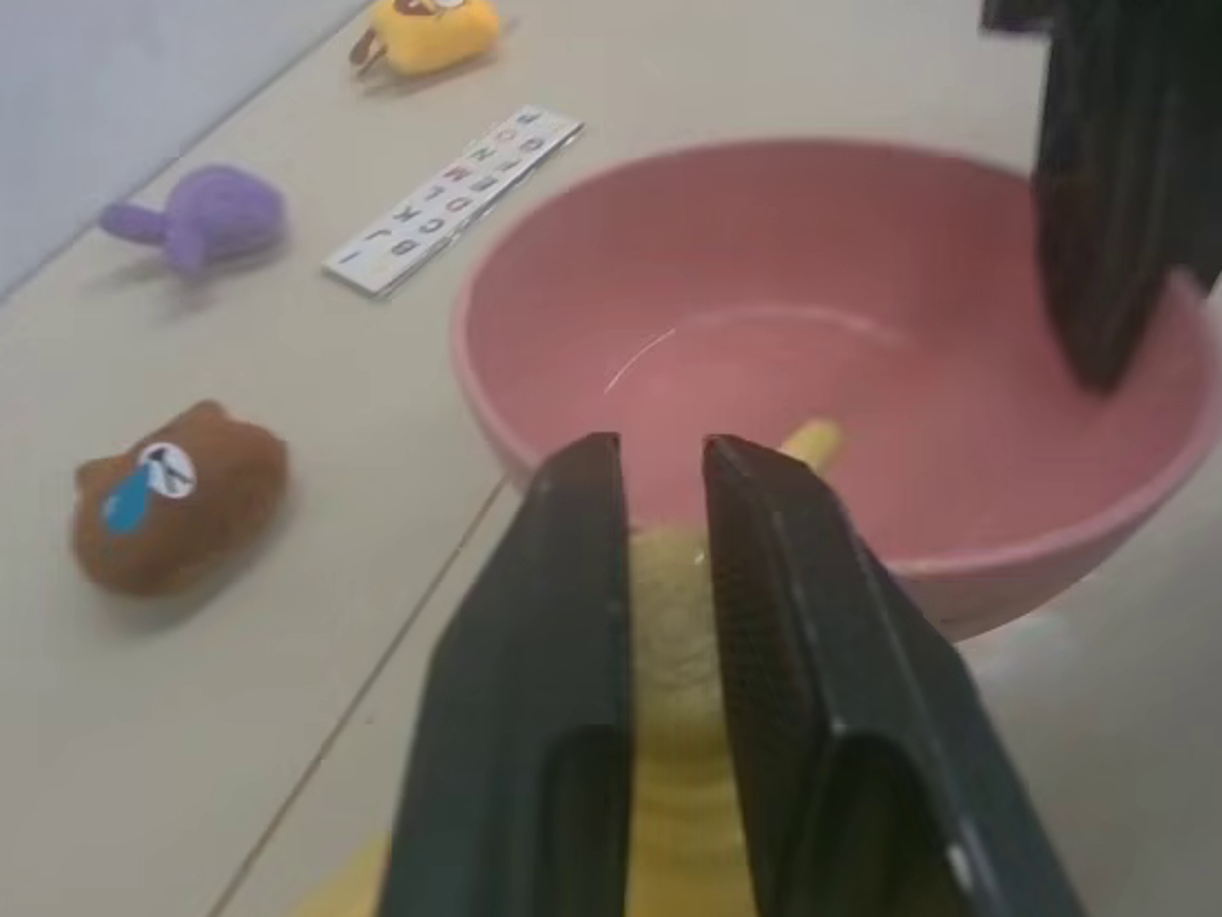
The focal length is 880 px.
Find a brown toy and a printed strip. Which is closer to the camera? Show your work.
Brown toy: pixel (180, 501), depth ≈ 36.9 cm
Printed strip: pixel (454, 200), depth ≈ 54.3 cm
Compare the depths: 36.9 < 54.3
Closer to the camera: brown toy
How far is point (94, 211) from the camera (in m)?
0.606
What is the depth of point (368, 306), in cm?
49.9
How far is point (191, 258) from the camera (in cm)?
51.2
